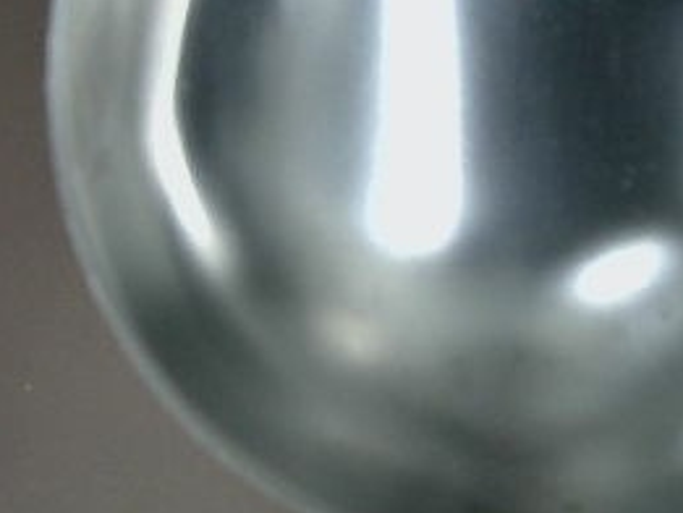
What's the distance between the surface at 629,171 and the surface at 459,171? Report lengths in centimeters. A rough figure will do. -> Best guess: 2 centimeters.
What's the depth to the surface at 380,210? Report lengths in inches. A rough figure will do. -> The surface at 380,210 sits about 6 inches away.
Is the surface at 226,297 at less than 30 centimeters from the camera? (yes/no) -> Yes.
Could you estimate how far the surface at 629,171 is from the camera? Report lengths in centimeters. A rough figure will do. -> Depth: 15 centimeters.
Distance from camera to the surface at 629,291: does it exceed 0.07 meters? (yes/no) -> Yes.
